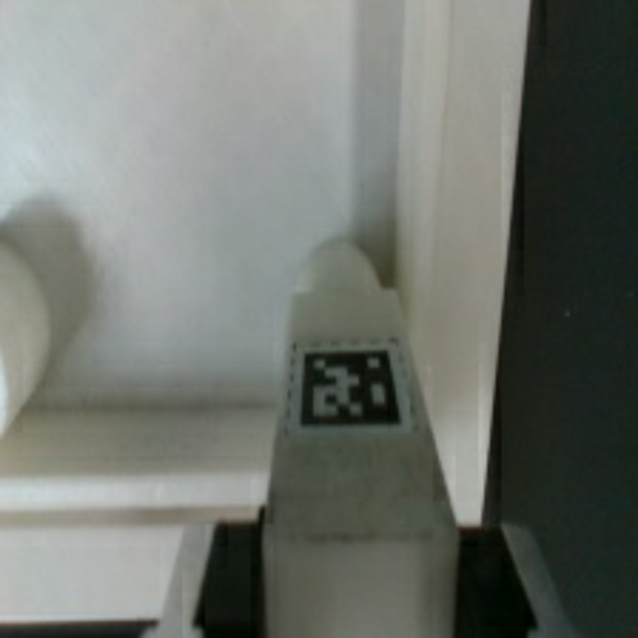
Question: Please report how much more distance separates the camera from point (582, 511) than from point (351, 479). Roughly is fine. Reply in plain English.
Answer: Measured from the camera, point (582, 511) sits behind point (351, 479) by 113 millimetres.

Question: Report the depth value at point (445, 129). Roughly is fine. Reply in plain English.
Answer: The camera sees point (445, 129) at a depth of 122 millimetres.

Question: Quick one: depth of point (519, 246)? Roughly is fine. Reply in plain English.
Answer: Point (519, 246) appears at a camera distance of 160 millimetres.

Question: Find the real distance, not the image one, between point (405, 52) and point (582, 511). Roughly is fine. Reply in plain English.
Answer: Point (405, 52) and point (582, 511) sit about 128 millimetres from each other.

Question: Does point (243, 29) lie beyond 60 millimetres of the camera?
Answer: Yes.

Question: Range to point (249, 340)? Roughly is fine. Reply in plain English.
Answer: Point (249, 340) is at a depth of 159 millimetres.

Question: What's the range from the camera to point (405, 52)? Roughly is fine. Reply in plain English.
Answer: Point (405, 52) has a depth from the camera of 141 millimetres.

